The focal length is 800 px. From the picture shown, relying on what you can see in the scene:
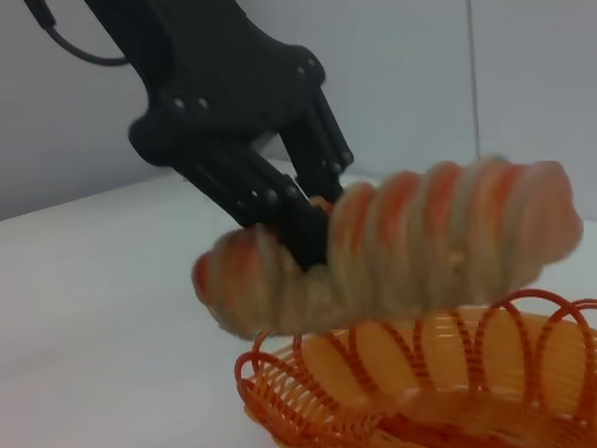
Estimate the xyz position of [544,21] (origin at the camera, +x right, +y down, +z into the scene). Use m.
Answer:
(0.179, -0.147, 0.576)

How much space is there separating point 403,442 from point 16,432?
0.205m

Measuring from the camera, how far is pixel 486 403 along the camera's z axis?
0.363 meters

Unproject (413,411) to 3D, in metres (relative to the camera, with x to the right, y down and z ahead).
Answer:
(0.053, 0.086, 0.364)

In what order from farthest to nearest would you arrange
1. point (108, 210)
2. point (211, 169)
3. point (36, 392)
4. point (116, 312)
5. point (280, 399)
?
point (108, 210)
point (116, 312)
point (36, 392)
point (280, 399)
point (211, 169)

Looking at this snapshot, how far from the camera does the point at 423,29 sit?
68.8 centimetres

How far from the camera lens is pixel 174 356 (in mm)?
480

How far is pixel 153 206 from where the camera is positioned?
83.0cm

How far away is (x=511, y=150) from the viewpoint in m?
0.640

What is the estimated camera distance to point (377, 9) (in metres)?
0.735

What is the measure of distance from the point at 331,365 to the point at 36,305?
305mm

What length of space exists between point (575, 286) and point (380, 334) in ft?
0.553

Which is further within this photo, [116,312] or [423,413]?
[116,312]

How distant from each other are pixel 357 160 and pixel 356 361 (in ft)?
1.534

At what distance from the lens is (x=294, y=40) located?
866mm

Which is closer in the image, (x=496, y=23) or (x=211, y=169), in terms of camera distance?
(x=211, y=169)

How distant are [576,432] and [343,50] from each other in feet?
1.760

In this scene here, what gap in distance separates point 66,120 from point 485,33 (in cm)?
48.9

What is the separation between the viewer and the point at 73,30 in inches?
35.03

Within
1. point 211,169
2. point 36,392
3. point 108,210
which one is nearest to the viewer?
point 211,169

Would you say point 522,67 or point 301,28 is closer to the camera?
point 522,67

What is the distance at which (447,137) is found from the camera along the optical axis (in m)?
0.700

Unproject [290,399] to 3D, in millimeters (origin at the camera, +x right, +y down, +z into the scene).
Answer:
(-3, 78, 355)
